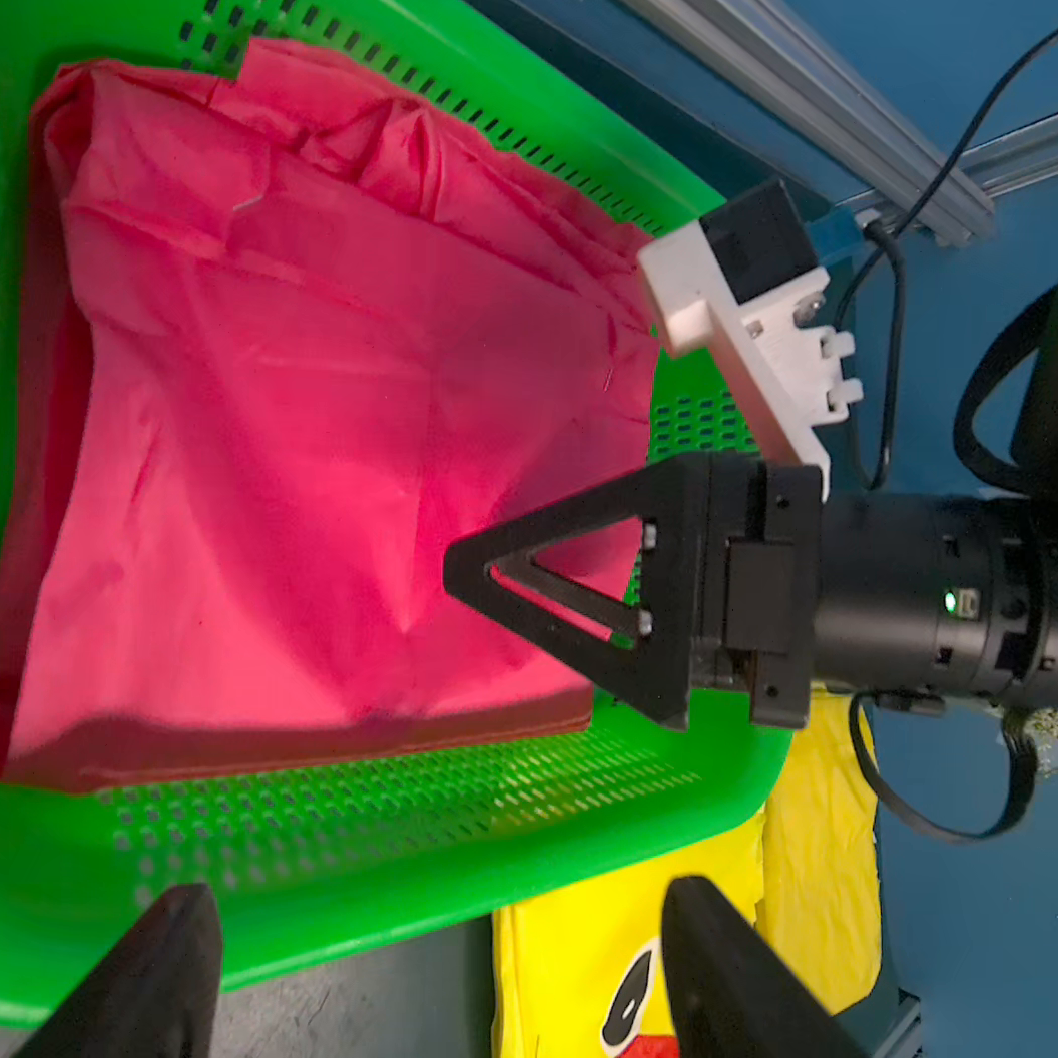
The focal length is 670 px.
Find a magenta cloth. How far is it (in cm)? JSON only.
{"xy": [341, 350], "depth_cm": 23.1}
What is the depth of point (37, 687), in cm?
18.0
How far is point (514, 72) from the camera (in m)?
0.230
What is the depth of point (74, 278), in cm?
18.8
